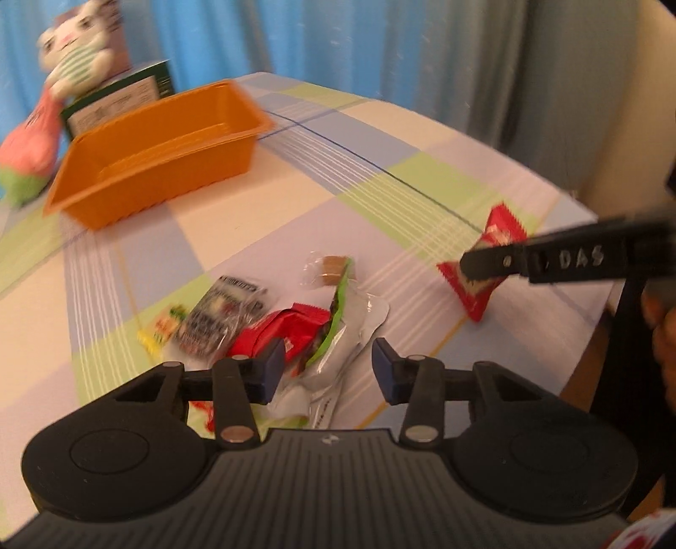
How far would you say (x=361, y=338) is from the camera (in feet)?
0.649

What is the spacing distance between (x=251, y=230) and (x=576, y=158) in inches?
48.61

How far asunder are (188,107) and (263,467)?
0.489 meters

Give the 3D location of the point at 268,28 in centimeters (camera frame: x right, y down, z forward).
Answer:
(-16.4, -63.6, 65.3)

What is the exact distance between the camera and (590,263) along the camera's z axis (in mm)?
93

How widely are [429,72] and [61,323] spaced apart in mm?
1199

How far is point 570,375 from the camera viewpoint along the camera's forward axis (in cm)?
17.1

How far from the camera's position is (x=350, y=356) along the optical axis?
18.7cm

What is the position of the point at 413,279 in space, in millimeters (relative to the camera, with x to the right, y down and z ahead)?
(65, 10, 239)

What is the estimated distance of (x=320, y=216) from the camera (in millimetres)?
293

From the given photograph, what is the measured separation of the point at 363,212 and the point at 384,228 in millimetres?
29

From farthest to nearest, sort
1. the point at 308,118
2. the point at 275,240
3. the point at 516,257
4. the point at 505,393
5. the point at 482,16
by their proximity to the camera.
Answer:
the point at 482,16 > the point at 308,118 > the point at 275,240 > the point at 516,257 > the point at 505,393

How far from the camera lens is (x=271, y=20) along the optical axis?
0.643m

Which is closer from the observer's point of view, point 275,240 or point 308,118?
point 275,240

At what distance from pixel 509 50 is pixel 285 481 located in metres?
1.387

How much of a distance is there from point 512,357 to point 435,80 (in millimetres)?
1088

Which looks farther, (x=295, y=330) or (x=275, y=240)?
(x=275, y=240)

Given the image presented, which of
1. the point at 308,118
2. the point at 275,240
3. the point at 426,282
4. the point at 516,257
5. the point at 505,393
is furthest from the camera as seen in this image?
the point at 308,118

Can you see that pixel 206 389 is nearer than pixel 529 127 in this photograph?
Yes

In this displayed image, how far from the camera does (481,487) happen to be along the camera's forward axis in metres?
0.041

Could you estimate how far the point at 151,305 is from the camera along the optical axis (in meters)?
0.230

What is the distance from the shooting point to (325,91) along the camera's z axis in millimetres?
538

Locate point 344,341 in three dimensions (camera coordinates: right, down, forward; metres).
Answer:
(0.009, 0.044, 0.183)
